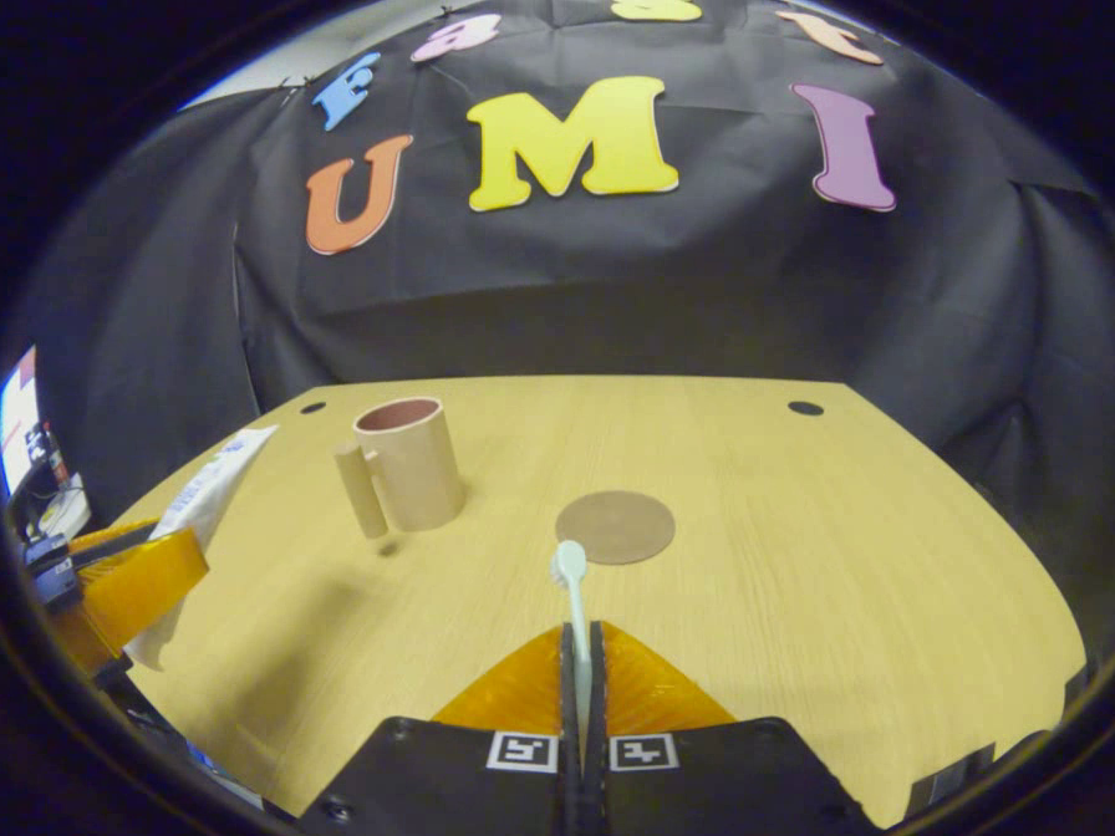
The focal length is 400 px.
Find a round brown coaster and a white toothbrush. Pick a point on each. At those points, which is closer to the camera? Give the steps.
Round brown coaster: at (615, 521), depth: about 30.4 cm
White toothbrush: at (570, 552), depth: about 16.8 cm
Comparison: 16.8 < 30.4
Closer to the camera: white toothbrush
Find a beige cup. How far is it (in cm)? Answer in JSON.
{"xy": [393, 462], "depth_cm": 26.7}
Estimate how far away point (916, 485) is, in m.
0.30
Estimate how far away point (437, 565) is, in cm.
26.4
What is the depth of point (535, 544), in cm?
28.5
